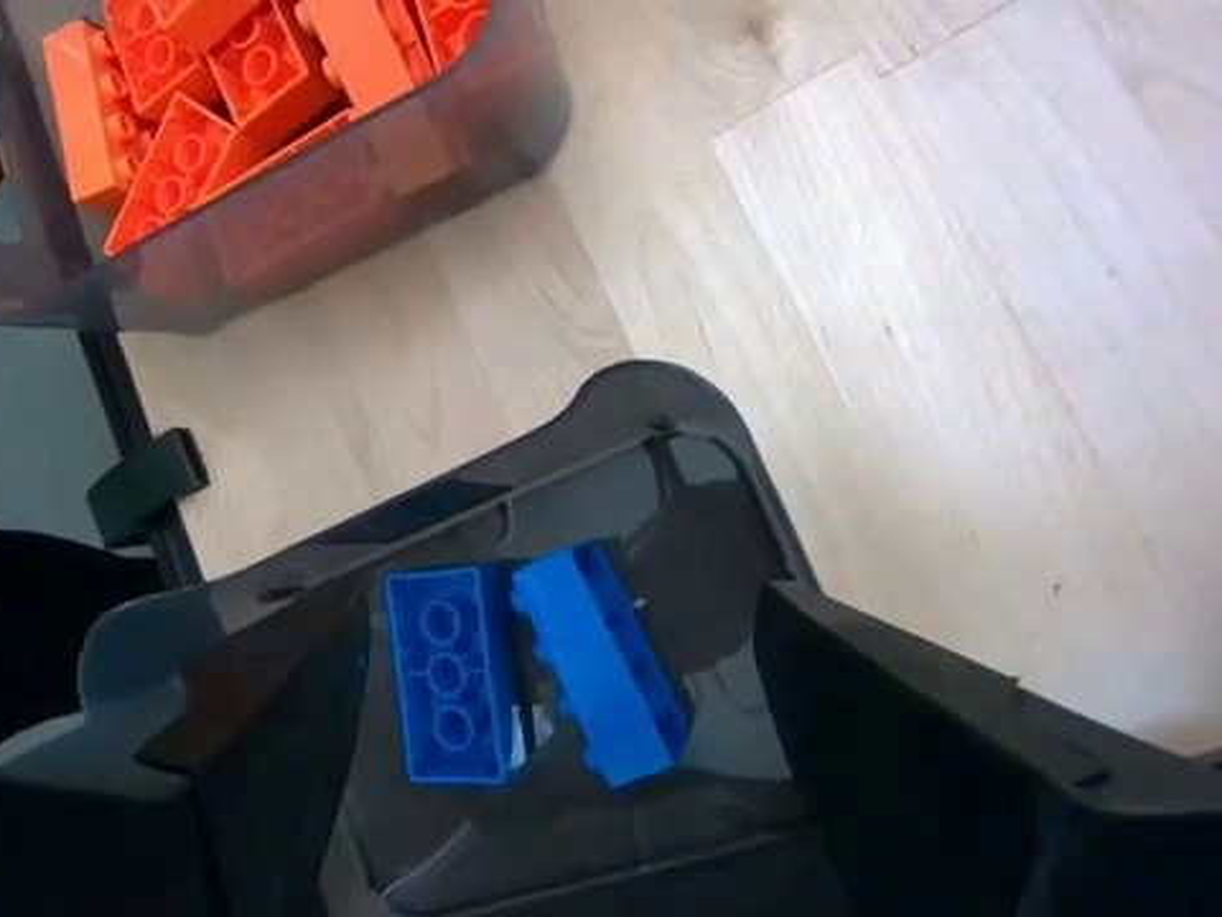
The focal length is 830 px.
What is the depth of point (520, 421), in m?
0.27
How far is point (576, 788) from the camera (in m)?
0.26
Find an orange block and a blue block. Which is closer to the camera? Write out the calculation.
Orange block: at (103, 136), depth ≈ 29.3 cm
Blue block: at (619, 699), depth ≈ 22.1 cm
Comparison: 22.1 < 29.3
Answer: blue block
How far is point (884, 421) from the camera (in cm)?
22.8
